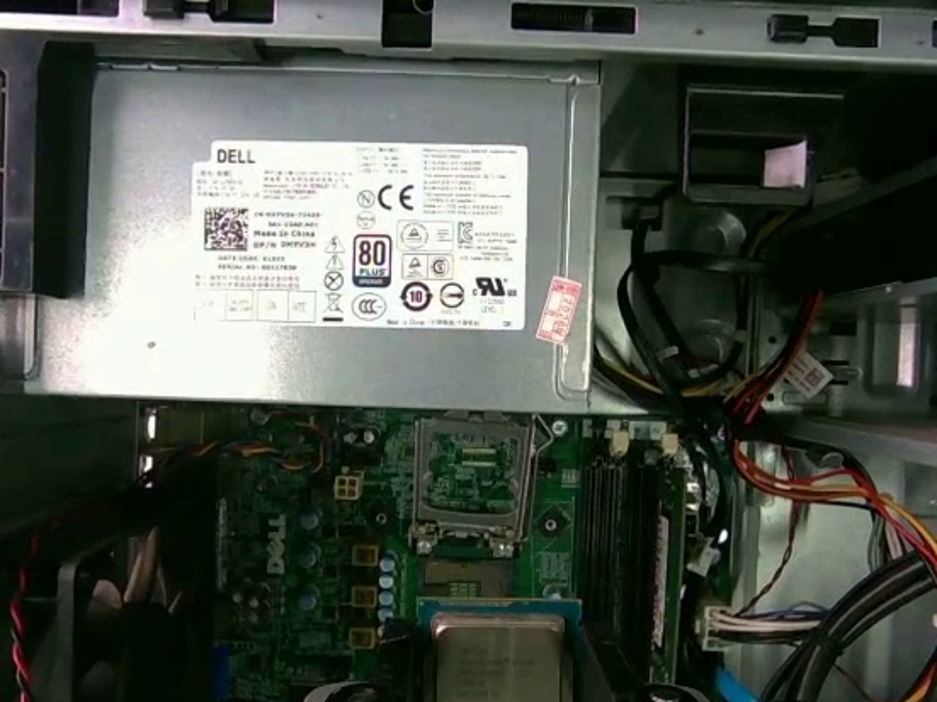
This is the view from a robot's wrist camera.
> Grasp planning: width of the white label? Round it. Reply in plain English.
Approximately 0.04 m.
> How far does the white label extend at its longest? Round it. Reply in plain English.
Somewhere around 0.08 m.
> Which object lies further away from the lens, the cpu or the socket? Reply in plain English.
The farther one is the socket.
